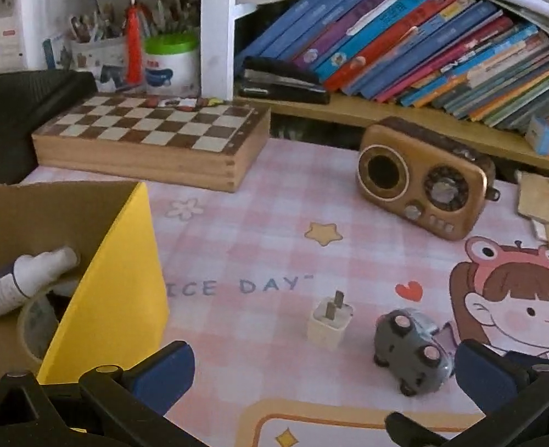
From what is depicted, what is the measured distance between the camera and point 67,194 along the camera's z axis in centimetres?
23.8

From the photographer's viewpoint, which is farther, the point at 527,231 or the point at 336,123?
the point at 336,123

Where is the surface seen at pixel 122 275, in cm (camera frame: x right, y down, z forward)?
(-8.3, 2.7, 21.0)

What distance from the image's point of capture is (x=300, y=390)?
0.26 m

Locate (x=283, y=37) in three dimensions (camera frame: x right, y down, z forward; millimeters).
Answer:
(6, -268, 550)

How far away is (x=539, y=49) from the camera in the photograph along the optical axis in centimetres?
46.2

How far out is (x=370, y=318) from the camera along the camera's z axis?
30.9 centimetres

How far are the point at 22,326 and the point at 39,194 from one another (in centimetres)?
8.9

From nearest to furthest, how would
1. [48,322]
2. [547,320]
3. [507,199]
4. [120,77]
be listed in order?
[48,322], [547,320], [507,199], [120,77]

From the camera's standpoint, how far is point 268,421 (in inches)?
9.42

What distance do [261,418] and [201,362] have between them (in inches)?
2.35

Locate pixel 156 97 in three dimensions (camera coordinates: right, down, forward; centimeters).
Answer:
(-16.6, -17.3, 53.4)

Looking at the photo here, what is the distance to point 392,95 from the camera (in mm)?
562

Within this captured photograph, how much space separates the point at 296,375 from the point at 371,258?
14.2cm

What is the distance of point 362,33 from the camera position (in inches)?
20.51

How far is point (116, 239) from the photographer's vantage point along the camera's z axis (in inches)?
7.86

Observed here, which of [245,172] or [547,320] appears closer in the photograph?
[547,320]

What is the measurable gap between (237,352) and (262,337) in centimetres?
2.2

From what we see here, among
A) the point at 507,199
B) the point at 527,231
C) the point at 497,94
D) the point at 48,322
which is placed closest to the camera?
the point at 48,322

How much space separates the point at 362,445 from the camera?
225mm

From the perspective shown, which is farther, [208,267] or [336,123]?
[336,123]

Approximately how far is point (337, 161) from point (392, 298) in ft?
0.73

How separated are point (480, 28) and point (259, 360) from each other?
20.09 inches
